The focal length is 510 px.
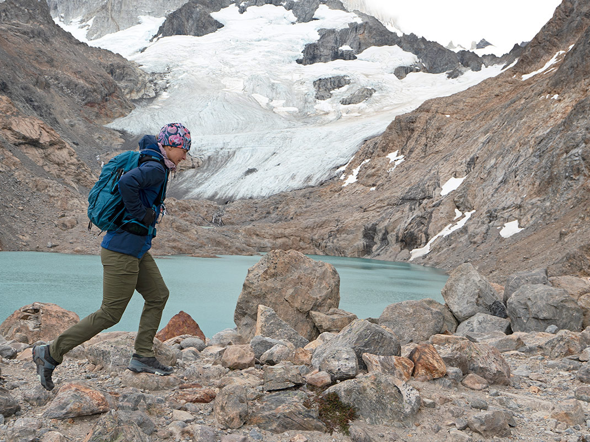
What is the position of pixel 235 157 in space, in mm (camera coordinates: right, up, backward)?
(-7003, 7558, -59826)

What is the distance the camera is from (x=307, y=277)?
7.61m

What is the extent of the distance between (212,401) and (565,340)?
11.5 ft

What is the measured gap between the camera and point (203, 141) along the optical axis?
62981 mm

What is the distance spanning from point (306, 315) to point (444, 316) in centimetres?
206

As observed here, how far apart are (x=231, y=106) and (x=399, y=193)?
47.7 m

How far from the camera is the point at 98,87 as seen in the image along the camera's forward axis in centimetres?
7379

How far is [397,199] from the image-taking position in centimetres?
3317

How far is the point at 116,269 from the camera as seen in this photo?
10.3 feet

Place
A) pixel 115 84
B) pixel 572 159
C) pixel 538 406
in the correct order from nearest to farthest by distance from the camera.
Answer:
pixel 538 406 → pixel 572 159 → pixel 115 84

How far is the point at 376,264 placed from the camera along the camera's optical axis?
2755cm

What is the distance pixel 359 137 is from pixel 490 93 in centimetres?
1506

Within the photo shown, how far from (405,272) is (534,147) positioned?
9114 mm

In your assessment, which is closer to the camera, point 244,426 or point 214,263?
point 244,426

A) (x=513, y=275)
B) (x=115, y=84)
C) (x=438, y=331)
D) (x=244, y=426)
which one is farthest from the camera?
(x=115, y=84)

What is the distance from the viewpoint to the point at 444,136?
38.5 m

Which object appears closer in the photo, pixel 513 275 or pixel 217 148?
pixel 513 275

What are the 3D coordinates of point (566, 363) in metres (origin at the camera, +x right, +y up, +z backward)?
(2.31, -1.21, -4.32)

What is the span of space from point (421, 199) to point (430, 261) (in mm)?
6059

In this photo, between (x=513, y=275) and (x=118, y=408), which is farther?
(x=513, y=275)

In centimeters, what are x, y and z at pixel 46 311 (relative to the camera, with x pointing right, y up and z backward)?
(-341, -124, -693)

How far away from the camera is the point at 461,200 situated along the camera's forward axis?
27519 millimetres

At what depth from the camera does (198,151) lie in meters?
61.4
